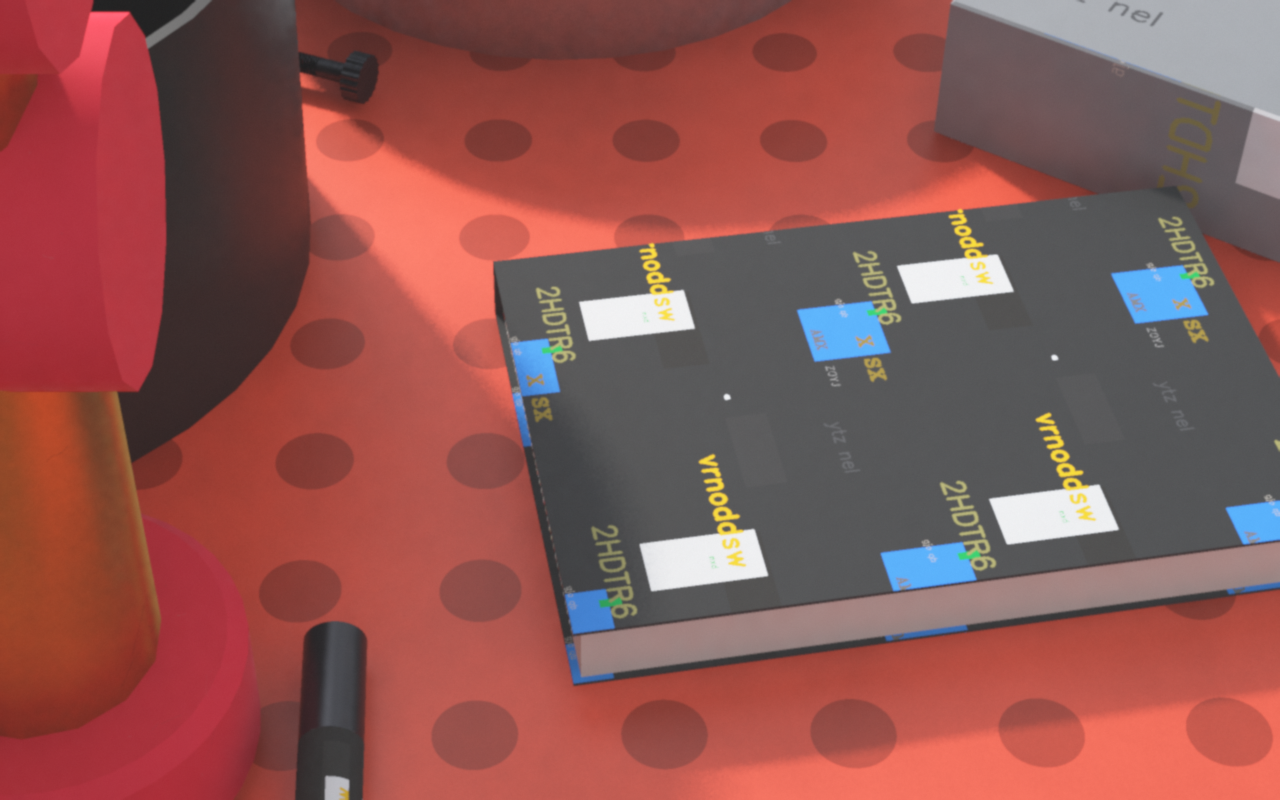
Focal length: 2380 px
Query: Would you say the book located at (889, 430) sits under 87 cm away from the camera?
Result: yes
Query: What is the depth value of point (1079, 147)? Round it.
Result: about 65 cm
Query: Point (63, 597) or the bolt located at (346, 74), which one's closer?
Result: point (63, 597)
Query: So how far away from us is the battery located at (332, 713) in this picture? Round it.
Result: about 51 cm
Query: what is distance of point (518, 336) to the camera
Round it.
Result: about 59 cm
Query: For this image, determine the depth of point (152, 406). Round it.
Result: about 58 cm
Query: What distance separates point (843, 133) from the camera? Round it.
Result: about 68 cm
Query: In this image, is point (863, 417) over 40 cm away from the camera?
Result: yes
